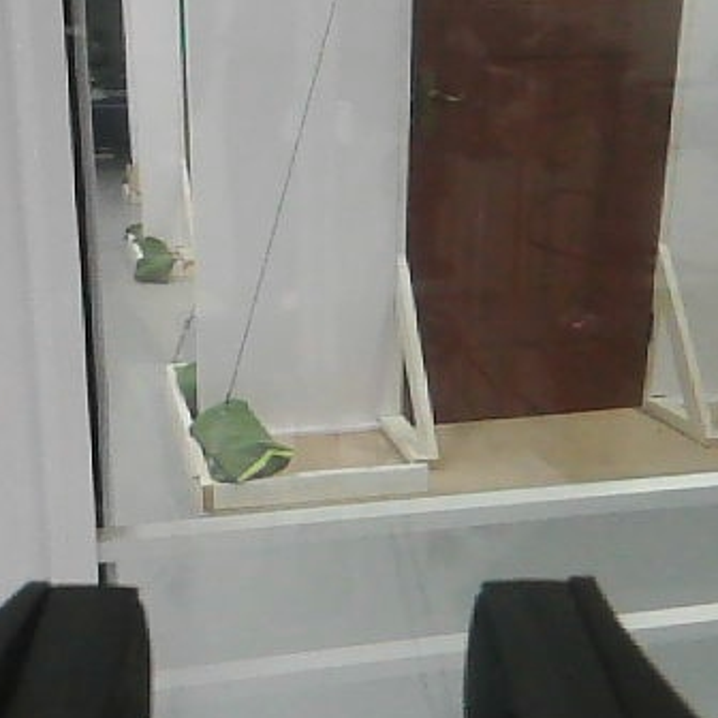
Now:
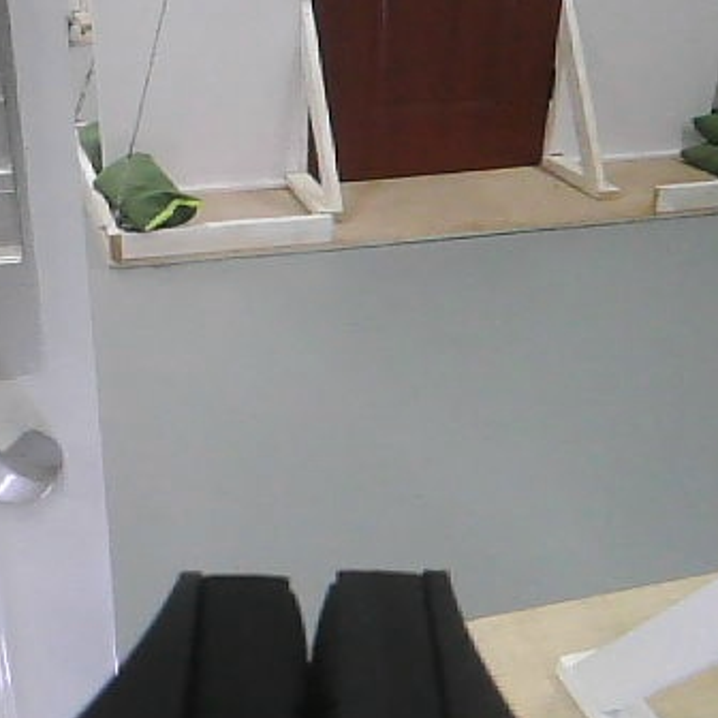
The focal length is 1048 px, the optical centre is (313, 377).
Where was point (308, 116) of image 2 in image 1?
[403, 363]
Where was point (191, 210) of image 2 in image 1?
[284, 460]
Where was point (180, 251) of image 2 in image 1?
[272, 500]
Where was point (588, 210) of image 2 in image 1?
[696, 458]
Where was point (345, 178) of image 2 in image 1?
[440, 421]
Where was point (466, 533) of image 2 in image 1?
out of view
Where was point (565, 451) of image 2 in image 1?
out of view
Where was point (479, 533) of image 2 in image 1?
out of view
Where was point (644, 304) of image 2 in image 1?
out of view
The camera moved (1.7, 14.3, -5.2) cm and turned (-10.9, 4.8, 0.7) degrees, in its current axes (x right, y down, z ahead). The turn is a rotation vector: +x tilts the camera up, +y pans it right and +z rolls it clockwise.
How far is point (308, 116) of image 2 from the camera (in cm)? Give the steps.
Match in image 1: (403, 363)
Lens distortion: small
Corrected for the turn = (403, 363) rotated by (10.9, -4.8, -0.7) degrees = (314, 160)
Parallax in y = 160 - 116 = 44 px
Pixels from centre = 160 - 377 = -217 px
Depth = (focal length * move down - pixels from centre * move ahead) / parallax = (1048 * 14.3 - (-217) * (-5.2)) / 44 = (14986.4 - 1128.4) / 44 = 13858 / 44 = 315.0 cm
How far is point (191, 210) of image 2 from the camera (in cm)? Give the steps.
Match in image 1: (284, 460)
Lens distortion: small
Corrected for the turn = (284, 460) rotated by (10.9, -4.8, -0.7) degrees = (195, 261)
Parallax in y = 261 - 210 = 51 px
Pixels from centre = 261 - 377 = -116 px
Depth = (focal length * move down - pixels from centre * move ahead) / parallax = (1048 * 14.3 - (-116) * (-5.2)) / 51 = (14986.4 - 603.2) / 51 = 14383.2 / 51 = 282.0 cm
